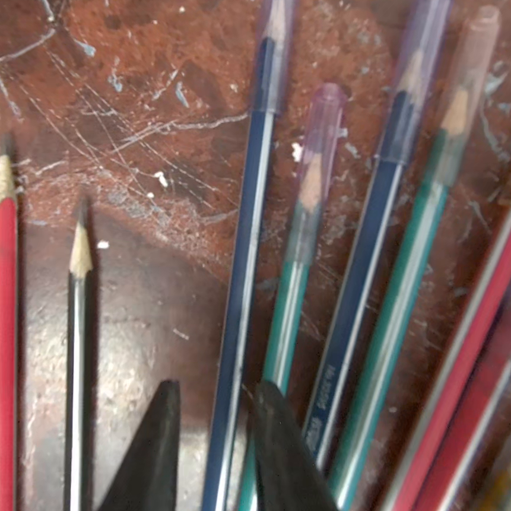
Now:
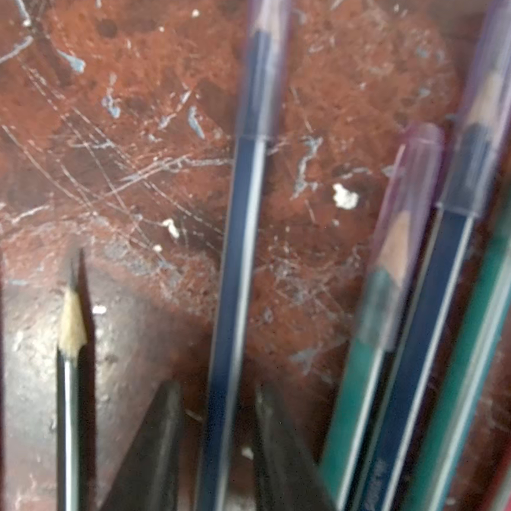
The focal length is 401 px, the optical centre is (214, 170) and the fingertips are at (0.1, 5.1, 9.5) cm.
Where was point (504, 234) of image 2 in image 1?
[428, 180]
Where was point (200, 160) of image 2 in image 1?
[185, 124]
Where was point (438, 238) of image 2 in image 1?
[375, 184]
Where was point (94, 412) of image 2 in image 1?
[97, 327]
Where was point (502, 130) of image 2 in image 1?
[424, 96]
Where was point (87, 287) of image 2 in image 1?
[94, 227]
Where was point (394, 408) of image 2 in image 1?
[341, 324]
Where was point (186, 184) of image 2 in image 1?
[173, 143]
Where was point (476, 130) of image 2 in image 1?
[403, 96]
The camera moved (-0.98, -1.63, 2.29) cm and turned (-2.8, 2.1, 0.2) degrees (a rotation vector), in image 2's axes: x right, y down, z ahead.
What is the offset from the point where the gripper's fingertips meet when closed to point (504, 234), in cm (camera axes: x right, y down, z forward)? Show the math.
Same point in image 1: (428, 180)
Lens distortion: small
Corrected for the turn = (428, 180) rotated by (2.8, -2.1, -0.2) degrees = (409, 160)
Shift in x = 409 − 504 = -95 px
Pixels from centre = 409 − 214 = 195 px
Depth = (focal length × move right − pixels from centre × move ahead) / shift = (401 × (-0.98) − 195 × 2.29) / (-95) = (-392.98 − 446.55) / (-95) = -839.53 / (-95) = 8.8 cm
Right of the camera = (x − centre x) × depth / focal length = (504 − 214) × 8.8 / 401 = 6.4 cm
Down from the camera = (y − centre y) × depth / focal length = (234 − 170) × 8.8 / 401 = 1.4 cm
Offset = (right, down, depth) − fingertips = (6.4, 1.4, 8.8) − (0.1, 5.1, 9.5) = (6.3, -3.7, -0.7) cm
Is that point where the fingertips would close? no
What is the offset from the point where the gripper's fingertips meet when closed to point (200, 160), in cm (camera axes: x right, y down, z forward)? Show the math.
Same point in image 1: (185, 124)
Lens distortion: small
Corrected for the turn = (185, 124) rotated by (2.8, -2.1, -0.2) degrees = (170, 104)
Shift in y = 104 − 160 = -56 px
Pixels from centre = 104 − 170 = -66 px
Depth = (focal length × move down − pixels from centre × move ahead) / shift = (401 × (-1.63) − (-66) × 2.29) / (-56) = (-653.63 − (-151.14)) / (-56) = -502.49 / (-56) = 9.0 cm
Right of the camera = (x − centre x) × depth / focal length = (200 − 214) × 9.0 / 401 = -0.3 cm
Down from the camera = (y − centre y) × depth / focal length = (160 − 170) × 9.0 / 401 = -0.2 cm
Offset = (right, down, depth) − fingertips = (-0.3, -0.2, 9.0) − (0.1, 5.1, 9.5) = (-0.4, -5.3, -0.5) cm
Is that point where the fingertips would close? no
